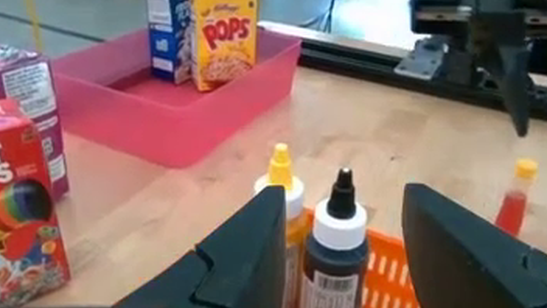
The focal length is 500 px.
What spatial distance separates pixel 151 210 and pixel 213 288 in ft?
1.21

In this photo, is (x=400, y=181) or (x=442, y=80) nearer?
(x=400, y=181)

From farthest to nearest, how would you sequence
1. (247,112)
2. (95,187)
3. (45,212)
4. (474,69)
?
(474,69) → (247,112) → (95,187) → (45,212)

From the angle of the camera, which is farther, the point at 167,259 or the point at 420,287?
the point at 167,259

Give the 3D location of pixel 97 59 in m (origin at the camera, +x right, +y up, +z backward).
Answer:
(-0.200, 0.107, -0.572)

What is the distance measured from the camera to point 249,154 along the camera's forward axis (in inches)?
19.84

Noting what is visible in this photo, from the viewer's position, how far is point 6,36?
128.75 inches

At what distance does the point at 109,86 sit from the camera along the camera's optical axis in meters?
0.60

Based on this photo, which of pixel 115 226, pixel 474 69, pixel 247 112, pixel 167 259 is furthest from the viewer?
pixel 474 69

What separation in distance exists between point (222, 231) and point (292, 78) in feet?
2.02

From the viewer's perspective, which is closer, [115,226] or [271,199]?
[271,199]

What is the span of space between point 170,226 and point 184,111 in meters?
0.10

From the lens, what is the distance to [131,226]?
1.315 ft

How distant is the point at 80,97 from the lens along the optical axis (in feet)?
1.59

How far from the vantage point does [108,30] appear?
3500 millimetres

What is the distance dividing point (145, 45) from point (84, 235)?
0.32 metres

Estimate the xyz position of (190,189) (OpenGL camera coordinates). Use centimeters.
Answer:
(-7.2, -3.0, -44.9)

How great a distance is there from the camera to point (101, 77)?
1.909 ft

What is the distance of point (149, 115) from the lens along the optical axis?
450 millimetres

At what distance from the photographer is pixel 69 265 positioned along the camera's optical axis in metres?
0.36

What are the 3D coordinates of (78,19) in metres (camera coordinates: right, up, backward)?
(-1.440, 0.996, -3.700)

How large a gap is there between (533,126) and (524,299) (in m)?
0.60

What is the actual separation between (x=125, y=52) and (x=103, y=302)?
35.6cm
